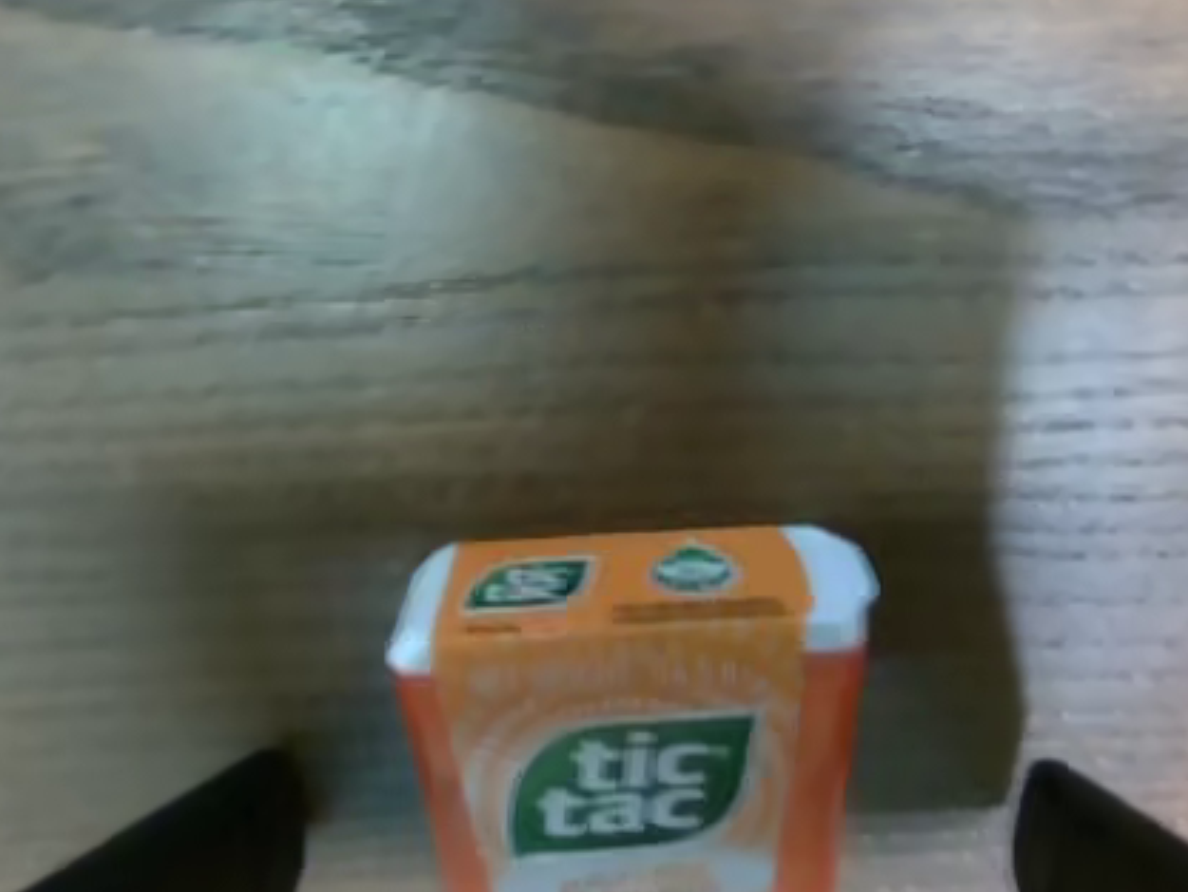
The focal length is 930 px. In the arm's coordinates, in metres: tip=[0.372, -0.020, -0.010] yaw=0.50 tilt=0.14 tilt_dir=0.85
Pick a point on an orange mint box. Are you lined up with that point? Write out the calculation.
Orange mint box: at (633, 770)
Where the gripper would land: (640, 814)
Error right in the image ≈ -0.001 m
Error up in the image ≈ 0.020 m
Image right, in the arm's axes = (cos(yaw), sin(yaw)) = (cos(0.50), sin(0.50)) = (0.878, 0.479)
Image up, in the arm's axes = (-sin(yaw), cos(yaw)) = (-0.479, 0.878)
Move = error right · image right + error up · image up = -0.001 · (0.878, 0.479) + 0.020 · (-0.479, 0.878) = (-0.010, 0.017) m
Goal = tip + move = (0.372, -0.020) + (-0.010, 0.017) = (0.362, -0.003) m
Distance to move = √((-0.010)² + 0.017²) = 0.01972 m
Lined up (within 0.02 m)? 0.01972 < 0.02, so yes
